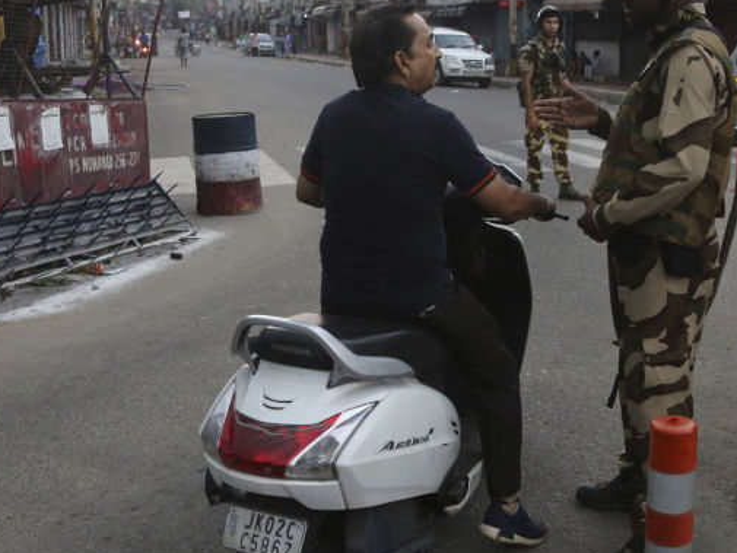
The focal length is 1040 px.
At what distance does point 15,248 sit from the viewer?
308 inches

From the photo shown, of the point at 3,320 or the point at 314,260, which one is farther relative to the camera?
the point at 314,260

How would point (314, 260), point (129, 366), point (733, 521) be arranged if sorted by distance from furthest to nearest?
point (314, 260) → point (129, 366) → point (733, 521)

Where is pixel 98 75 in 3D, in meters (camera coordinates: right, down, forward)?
(-2.63, -1.97, 10.50)

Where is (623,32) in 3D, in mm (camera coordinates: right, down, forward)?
(9155, -8738, 36837)

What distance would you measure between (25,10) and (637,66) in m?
29.0

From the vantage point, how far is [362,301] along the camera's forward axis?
3.23 m

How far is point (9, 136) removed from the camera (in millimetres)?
7920

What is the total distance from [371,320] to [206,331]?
3.43 m

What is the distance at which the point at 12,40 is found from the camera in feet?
32.6

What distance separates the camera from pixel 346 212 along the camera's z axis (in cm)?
318

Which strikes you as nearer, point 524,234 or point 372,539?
point 372,539

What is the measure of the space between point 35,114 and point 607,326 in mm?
4728

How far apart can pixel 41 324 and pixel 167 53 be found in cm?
7207

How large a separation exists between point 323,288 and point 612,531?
4.53ft

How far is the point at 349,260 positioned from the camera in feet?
10.6

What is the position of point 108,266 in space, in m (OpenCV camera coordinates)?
(-2.07, -0.08, 8.55)

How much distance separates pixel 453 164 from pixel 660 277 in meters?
0.80

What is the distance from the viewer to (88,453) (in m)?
4.62

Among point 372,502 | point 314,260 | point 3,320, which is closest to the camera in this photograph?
point 372,502

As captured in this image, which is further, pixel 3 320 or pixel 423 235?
pixel 3 320

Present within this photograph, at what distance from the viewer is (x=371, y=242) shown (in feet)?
10.4

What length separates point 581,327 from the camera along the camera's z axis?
20.7 ft
